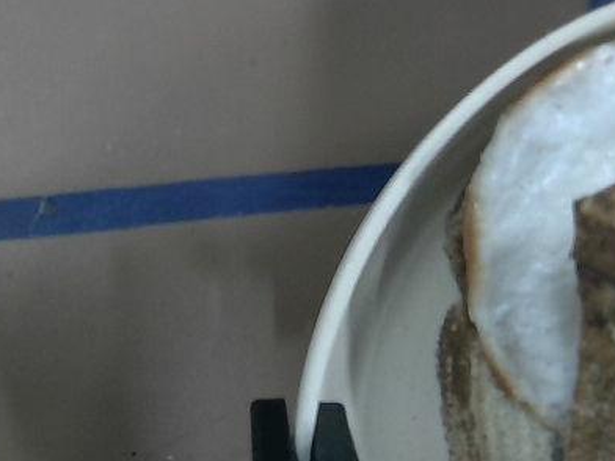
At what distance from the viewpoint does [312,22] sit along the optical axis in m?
0.17

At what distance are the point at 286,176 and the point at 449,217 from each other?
0.131ft

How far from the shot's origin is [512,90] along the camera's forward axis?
17.8cm

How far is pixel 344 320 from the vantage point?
174mm

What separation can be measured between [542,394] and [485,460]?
2.2cm

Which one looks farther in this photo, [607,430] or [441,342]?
[441,342]

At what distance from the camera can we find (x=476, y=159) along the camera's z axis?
0.18 m

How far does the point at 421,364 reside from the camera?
19.1cm

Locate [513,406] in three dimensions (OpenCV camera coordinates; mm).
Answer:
(45, 38, 166)

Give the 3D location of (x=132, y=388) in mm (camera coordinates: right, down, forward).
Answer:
(-44, 40, 183)

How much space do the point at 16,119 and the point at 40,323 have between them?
0.163 ft

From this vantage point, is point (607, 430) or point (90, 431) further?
point (90, 431)

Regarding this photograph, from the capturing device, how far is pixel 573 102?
16.3 centimetres

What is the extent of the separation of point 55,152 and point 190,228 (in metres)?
0.04

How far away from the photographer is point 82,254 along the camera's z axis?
17.0 centimetres

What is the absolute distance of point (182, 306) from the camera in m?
0.18

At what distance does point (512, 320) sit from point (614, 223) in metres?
0.03

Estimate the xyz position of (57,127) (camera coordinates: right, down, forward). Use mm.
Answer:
(-57, -23, 161)

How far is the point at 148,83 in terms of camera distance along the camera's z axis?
0.16 meters

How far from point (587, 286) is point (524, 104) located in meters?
0.04
